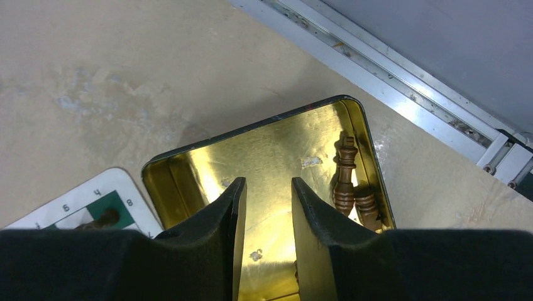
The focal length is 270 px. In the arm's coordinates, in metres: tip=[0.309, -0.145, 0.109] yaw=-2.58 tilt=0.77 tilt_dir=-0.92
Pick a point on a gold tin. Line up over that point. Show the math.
Gold tin: pixel (280, 148)
Where the gripper would land: (278, 157)
Error right in the picture ~ 0.001 m
Error up in the picture ~ 0.008 m
Picture right, in the arm's axes = (cos(yaw), sin(yaw)) = (cos(-2.58), sin(-2.58)) = (-0.846, -0.533)
Picture up, in the arm's axes = (-sin(yaw), cos(yaw)) = (0.533, -0.846)
Move = error right * picture right + error up * picture up = 0.001 * (-0.846, -0.533) + 0.008 * (0.533, -0.846) = (0.003, -0.007) m
Goal = tip + move = (0.309, -0.145) + (0.003, -0.007) = (0.312, -0.152) m
Length of the move = sqrt(0.003**2 + (-0.007)**2) = 0.008 m
Lined up to begin with (within 0.02 m)? 0.008 < 0.02, so yes
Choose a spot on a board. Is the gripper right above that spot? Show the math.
Board: pixel (110, 191)
Where the gripper would land: (278, 157)
Error right in the picture ~ -0.162 m
Error up in the picture ~ -0.035 m
Picture right, in the arm's axes = (cos(yaw), sin(yaw)) = (cos(-2.58), sin(-2.58)) = (-0.846, -0.533)
Picture up, in the arm's axes = (-sin(yaw), cos(yaw)) = (0.533, -0.846)
Move = error right * picture right + error up * picture up = -0.162 * (-0.846, -0.533) + (-0.035) * (0.533, -0.846) = (0.118, 0.116) m
Goal = tip + move = (0.309, -0.145) + (0.118, 0.116) = (0.427, -0.029) m
Length of the move = sqrt(0.118**2 + 0.116**2) = 0.165 m
Lined up (within 0.02 m)? 0.165 >= 0.02, so no
